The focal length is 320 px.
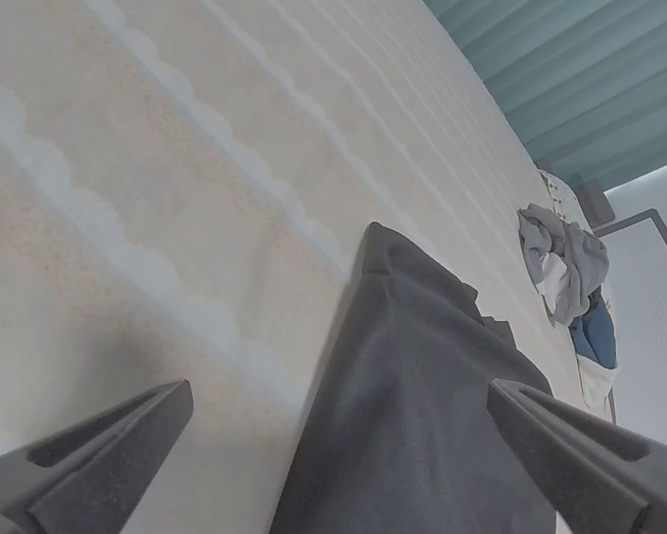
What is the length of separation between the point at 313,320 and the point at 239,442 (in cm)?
6.4

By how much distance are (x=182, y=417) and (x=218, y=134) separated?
0.125 metres

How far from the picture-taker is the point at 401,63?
36.5 cm

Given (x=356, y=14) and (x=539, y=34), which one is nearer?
(x=356, y=14)

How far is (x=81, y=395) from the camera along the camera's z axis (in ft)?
0.264

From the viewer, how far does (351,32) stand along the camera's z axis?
0.290 m

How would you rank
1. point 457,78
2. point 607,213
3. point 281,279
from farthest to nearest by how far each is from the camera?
point 607,213, point 457,78, point 281,279

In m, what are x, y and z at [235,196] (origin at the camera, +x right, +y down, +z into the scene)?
(-0.046, -0.032, 0.143)

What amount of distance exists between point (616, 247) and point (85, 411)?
5.696 ft

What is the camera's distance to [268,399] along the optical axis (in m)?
0.125

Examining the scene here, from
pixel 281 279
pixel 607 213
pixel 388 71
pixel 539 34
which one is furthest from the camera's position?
pixel 607 213

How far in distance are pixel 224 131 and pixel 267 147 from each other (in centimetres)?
2.6

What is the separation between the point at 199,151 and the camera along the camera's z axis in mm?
135

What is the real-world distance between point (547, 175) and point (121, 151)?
1.588 metres

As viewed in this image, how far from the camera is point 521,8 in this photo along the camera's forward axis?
38.06 inches

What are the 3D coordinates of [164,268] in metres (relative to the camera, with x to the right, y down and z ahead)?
(-0.063, 0.001, 0.111)

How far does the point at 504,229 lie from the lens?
0.436 m

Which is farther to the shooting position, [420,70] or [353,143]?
[420,70]

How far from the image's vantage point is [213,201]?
13.4 cm

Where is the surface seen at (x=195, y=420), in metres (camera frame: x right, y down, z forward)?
(-0.048, 0.055, 0.103)

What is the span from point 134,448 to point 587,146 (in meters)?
1.980

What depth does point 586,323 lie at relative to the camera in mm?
606

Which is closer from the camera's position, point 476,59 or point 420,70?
point 420,70
